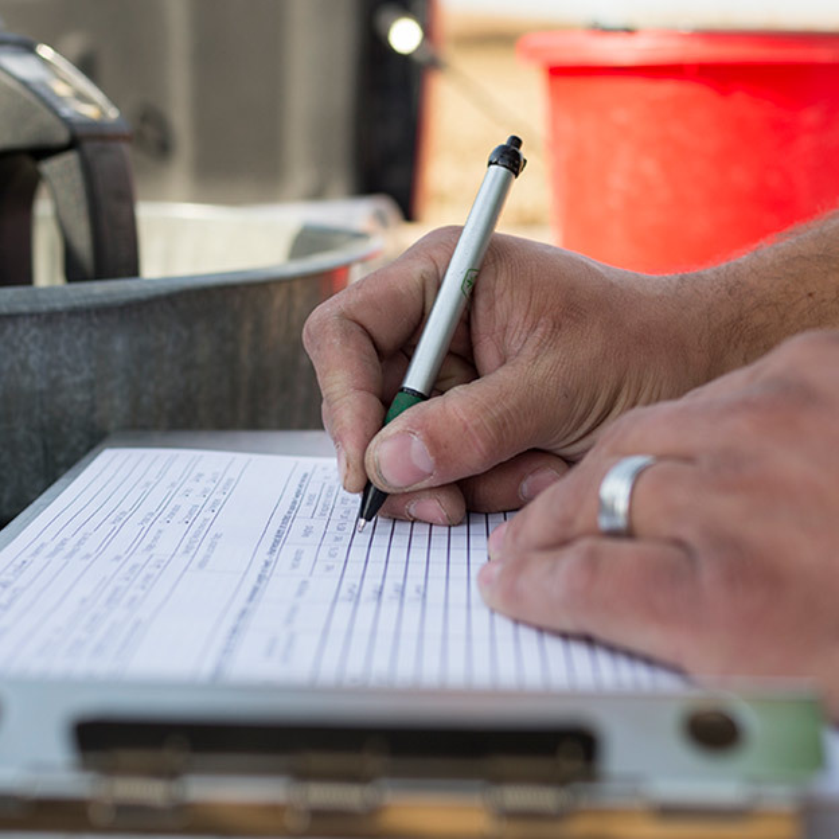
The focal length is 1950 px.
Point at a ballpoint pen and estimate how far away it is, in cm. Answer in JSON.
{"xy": [452, 296], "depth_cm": 58.4}
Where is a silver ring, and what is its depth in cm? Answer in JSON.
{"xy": [620, 494], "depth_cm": 46.2}
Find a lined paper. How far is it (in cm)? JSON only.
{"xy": [221, 596], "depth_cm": 48.5}
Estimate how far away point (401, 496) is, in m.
0.56
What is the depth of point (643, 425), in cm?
47.5
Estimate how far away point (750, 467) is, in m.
0.45
